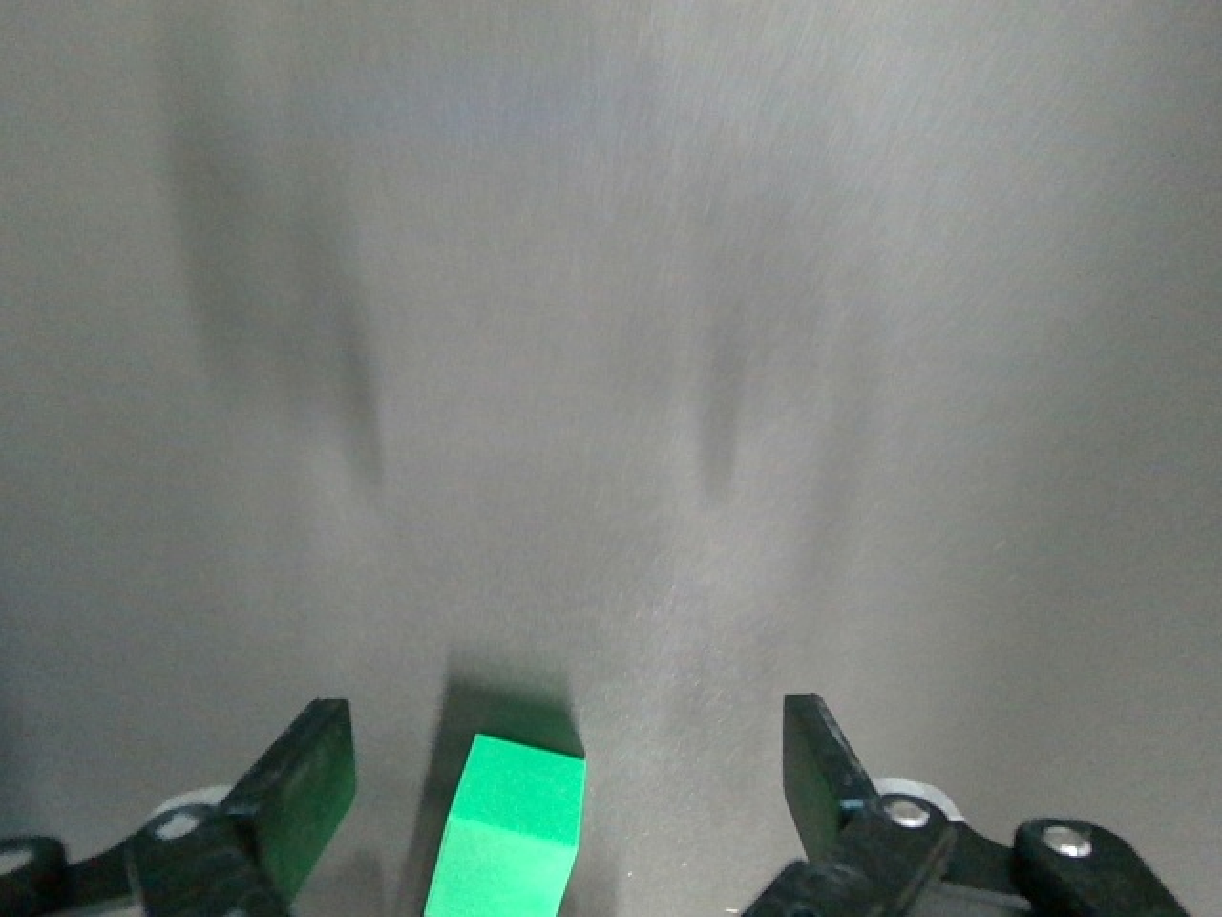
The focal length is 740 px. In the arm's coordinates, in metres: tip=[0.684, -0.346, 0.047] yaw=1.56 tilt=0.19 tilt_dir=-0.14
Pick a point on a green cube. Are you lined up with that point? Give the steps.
Green cube: pixel (506, 835)
Where the gripper would land: (585, 632)
Gap right in the picture ~ -0.019 m
Gap up in the picture ~ -0.035 m
Picture right, in the arm's axes = (cos(yaw), sin(yaw)) = (cos(1.56), sin(1.56)) = (0.011, 1.000)
Picture up, in the arm's axes = (-sin(yaw), cos(yaw)) = (-1.000, 0.011)
Move = gap right * picture right + gap up * picture up = -0.019 * (0.011, 1.000) + (-0.035) * (-1.000, 0.011) = (0.035, -0.019) m
Target = tip + move = (0.684, -0.346) + (0.035, -0.019) = (0.719, -0.365) m
Length of the move = sqrt(0.035**2 + (-0.019)**2) = 0.040 m
Lined up (within 0.02 m)? 0.040 >= 0.02, so no
